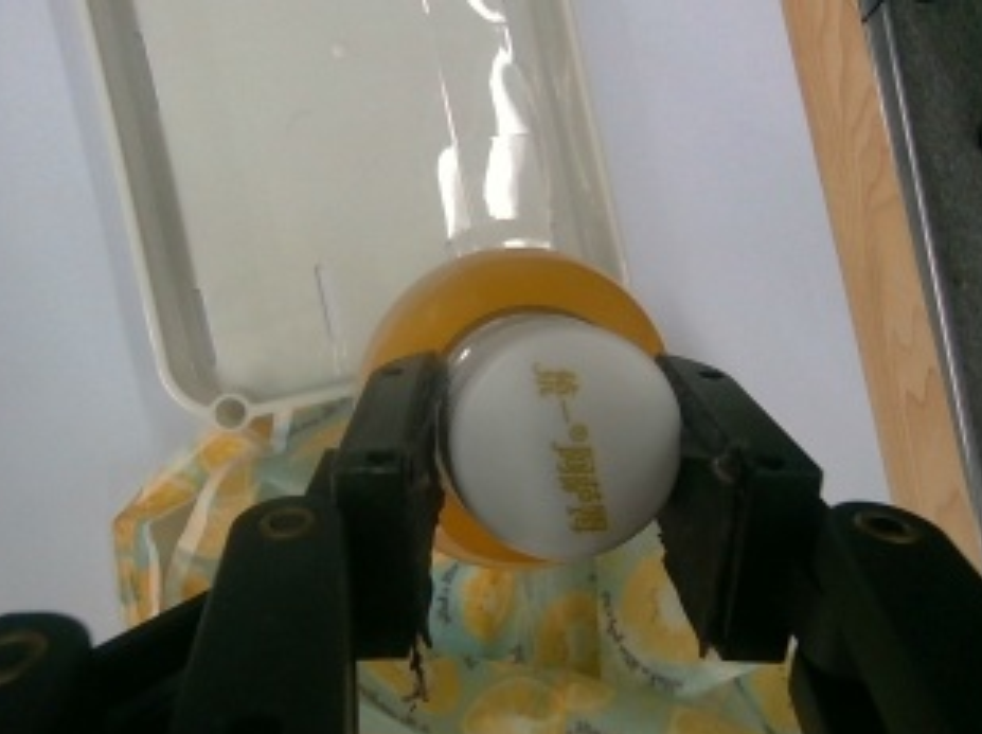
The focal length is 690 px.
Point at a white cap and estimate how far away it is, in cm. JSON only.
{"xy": [564, 421], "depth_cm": 8.8}
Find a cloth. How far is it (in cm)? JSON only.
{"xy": [567, 672], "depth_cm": 29.3}
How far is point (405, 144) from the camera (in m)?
0.330
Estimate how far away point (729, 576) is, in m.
0.080
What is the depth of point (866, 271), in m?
0.419
